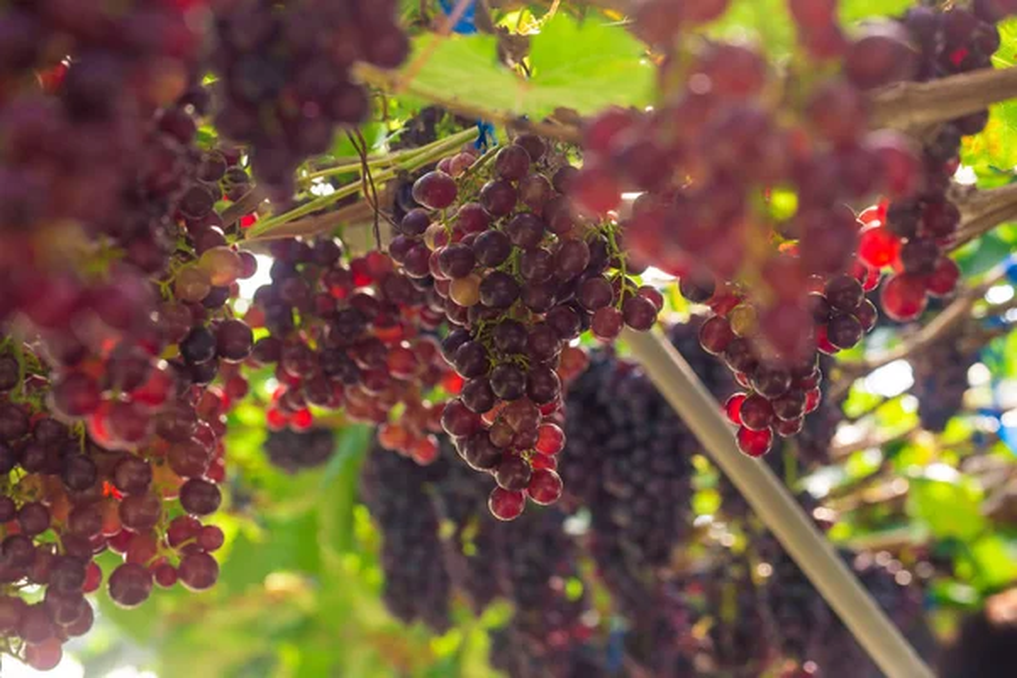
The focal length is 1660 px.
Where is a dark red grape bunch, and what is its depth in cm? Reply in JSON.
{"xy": [516, 302], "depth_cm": 88.5}
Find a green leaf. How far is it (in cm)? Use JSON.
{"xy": [553, 66], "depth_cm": 75.6}
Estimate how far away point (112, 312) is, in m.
0.560
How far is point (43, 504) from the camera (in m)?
0.892
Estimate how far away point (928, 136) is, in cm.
72.5
